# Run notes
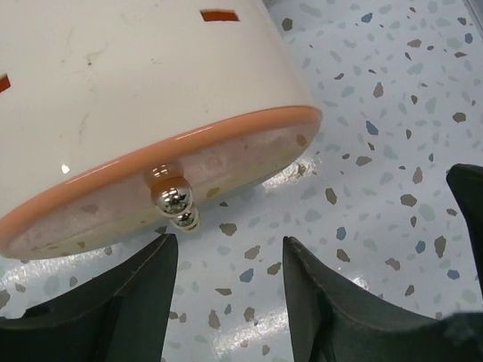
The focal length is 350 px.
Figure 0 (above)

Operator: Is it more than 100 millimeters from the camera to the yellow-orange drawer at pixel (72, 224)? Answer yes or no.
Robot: Yes.
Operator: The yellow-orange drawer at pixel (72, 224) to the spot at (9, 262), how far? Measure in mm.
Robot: Around 241 millimeters.
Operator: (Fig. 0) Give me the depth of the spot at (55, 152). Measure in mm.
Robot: Around 152 millimeters.
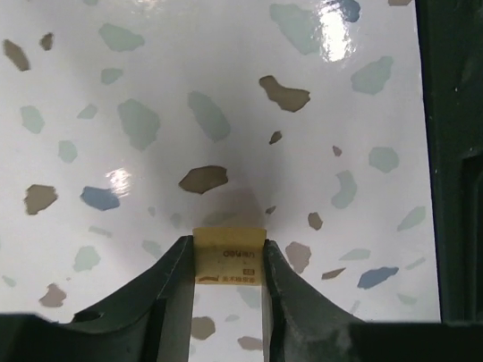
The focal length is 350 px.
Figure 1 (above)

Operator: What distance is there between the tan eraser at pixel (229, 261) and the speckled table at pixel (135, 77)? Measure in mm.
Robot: Around 75 millimeters.
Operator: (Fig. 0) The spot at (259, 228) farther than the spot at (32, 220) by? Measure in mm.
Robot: Around 242 millimeters.
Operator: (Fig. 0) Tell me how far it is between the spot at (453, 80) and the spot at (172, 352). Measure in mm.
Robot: Around 486 millimeters.
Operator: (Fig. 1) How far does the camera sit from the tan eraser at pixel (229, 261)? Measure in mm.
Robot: Around 131 millimeters.
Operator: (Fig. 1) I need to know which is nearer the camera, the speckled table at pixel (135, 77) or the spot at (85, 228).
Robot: The speckled table at pixel (135, 77).
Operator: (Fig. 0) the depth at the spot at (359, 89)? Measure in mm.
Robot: Around 443 millimeters.
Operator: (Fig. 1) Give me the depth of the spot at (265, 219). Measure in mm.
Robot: Around 156 millimeters.
